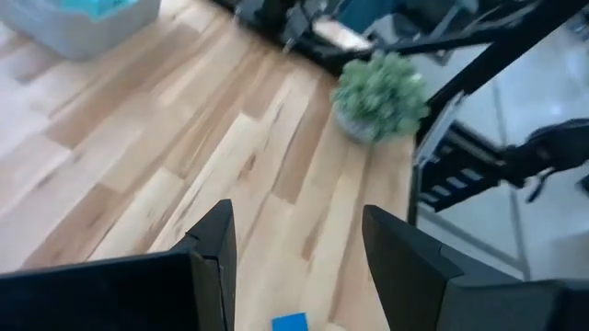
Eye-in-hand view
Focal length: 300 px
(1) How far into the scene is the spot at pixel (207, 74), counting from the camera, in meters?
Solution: Depth: 0.472 m.
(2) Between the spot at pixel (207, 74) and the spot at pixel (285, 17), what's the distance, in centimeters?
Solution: Looks like 19.8 cm.
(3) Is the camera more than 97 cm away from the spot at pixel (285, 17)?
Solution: No.
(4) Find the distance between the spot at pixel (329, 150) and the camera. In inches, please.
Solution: I'd say 19.7 in.
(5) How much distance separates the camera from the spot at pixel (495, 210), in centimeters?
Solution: Depth: 213.3 cm.
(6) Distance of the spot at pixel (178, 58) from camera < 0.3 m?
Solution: No.
